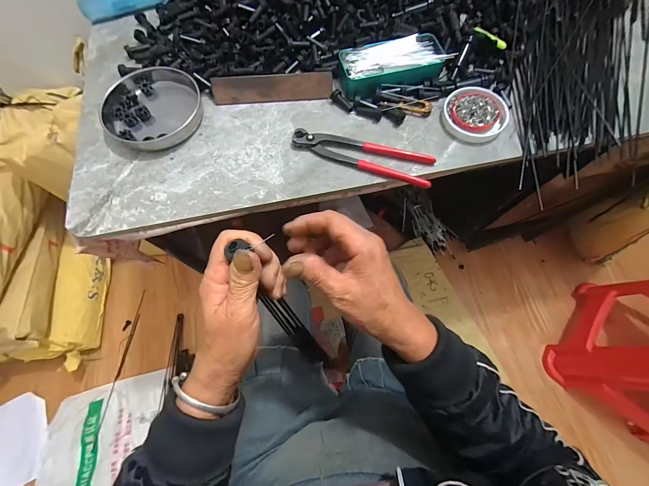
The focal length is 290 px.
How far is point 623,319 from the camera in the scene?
4.056ft

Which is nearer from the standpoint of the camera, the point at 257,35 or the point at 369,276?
the point at 369,276

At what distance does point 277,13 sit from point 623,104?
55.8 cm

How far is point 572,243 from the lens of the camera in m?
1.21

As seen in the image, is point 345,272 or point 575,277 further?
point 575,277

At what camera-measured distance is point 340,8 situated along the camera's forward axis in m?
0.46

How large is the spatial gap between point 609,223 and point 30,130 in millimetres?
1685

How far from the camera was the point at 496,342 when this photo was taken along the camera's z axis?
1.10 meters

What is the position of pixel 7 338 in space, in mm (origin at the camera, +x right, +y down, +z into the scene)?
(-923, 279, 837)

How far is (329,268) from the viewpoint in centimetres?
22.8

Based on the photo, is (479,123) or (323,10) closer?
(479,123)

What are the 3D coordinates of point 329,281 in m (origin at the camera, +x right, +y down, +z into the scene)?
(0.004, 0.031, 0.226)

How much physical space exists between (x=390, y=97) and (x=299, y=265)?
1.133 feet

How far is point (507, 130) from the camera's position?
42.4 centimetres

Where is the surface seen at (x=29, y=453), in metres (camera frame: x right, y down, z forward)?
(-1.016, 0.727, 0.992)

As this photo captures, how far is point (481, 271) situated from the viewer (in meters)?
1.20

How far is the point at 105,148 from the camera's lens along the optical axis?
0.43 meters

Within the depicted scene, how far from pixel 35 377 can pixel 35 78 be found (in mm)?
1035

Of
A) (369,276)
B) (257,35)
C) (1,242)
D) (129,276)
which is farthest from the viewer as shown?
(129,276)

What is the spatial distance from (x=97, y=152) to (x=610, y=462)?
5.627 feet

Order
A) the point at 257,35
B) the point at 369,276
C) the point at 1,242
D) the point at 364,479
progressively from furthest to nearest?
the point at 1,242 > the point at 257,35 > the point at 364,479 > the point at 369,276

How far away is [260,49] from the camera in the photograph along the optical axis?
0.46m

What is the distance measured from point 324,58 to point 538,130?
0.34 m
